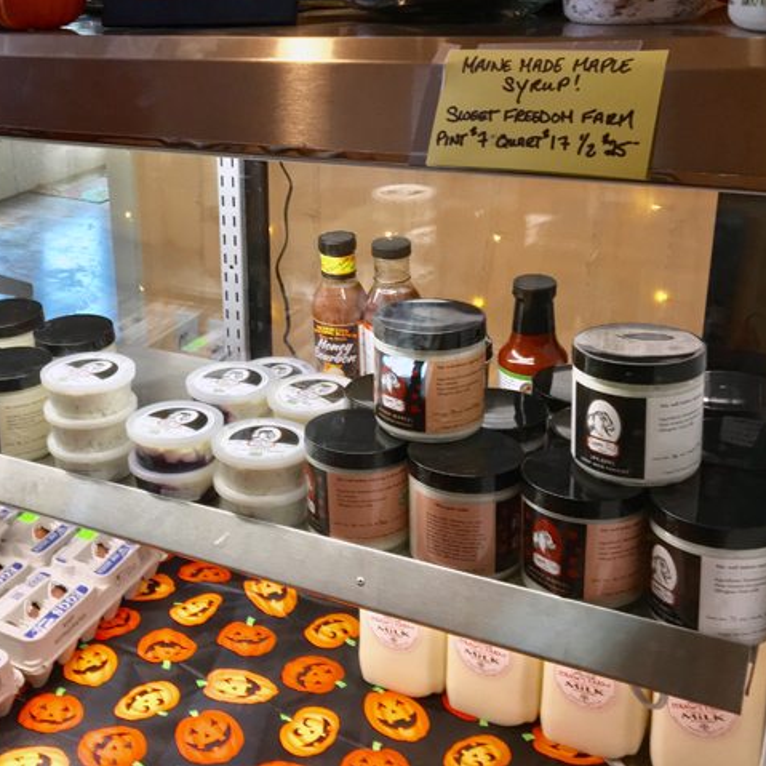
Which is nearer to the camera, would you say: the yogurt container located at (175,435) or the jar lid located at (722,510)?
The jar lid.
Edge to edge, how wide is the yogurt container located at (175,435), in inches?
Approximately 3.4 inches.
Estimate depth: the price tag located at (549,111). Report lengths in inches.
Approximately 32.9 inches.
